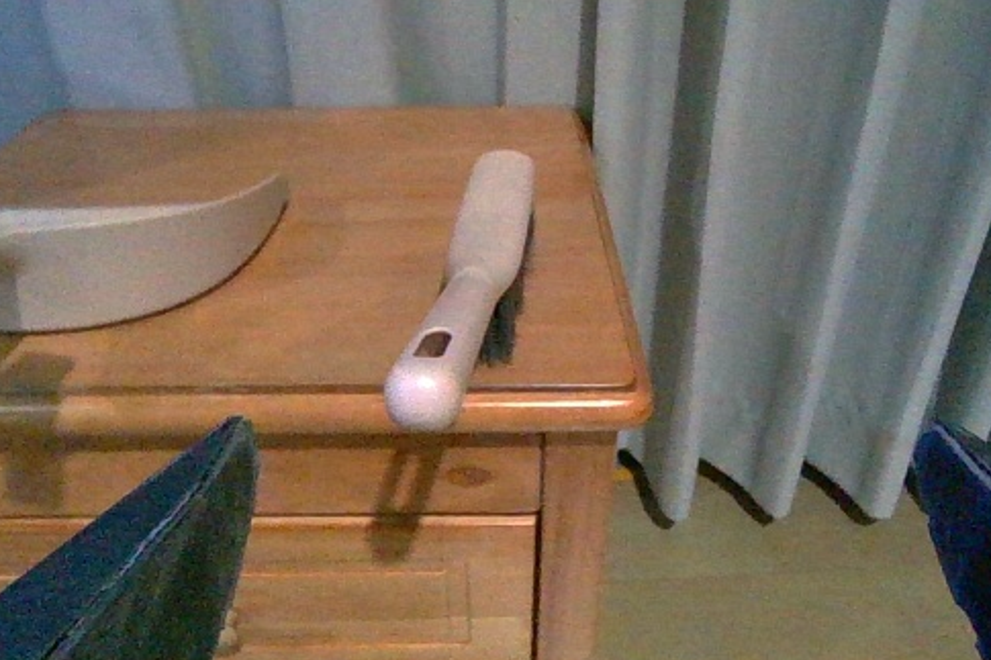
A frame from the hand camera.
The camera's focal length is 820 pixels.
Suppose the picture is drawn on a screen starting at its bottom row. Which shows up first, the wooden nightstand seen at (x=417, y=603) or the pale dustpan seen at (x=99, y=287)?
The wooden nightstand.

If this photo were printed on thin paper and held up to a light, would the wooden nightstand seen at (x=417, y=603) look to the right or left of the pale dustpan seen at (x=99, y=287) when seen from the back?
Left.

